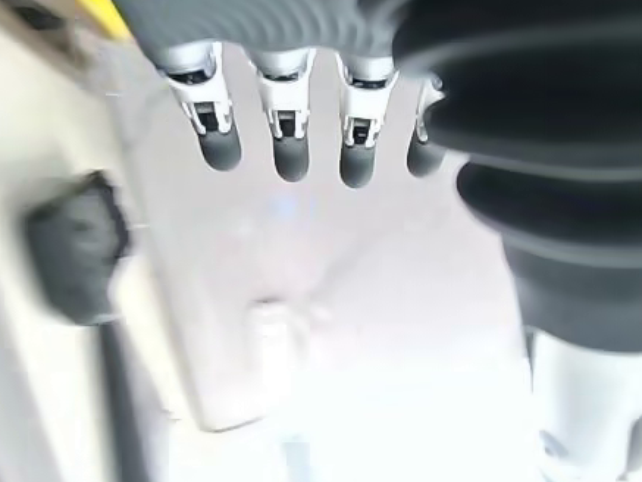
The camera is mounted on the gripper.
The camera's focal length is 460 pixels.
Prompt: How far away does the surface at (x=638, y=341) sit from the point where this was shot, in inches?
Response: 2.5 inches.

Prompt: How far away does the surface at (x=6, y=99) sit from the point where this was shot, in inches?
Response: 12.6 inches.

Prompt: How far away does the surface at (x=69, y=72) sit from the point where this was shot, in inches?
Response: 19.8 inches.

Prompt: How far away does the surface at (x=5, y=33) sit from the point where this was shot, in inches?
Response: 13.7 inches.

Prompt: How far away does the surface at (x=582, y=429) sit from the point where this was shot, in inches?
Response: 3.3 inches.

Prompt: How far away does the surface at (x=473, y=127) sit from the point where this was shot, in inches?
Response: 2.5 inches.

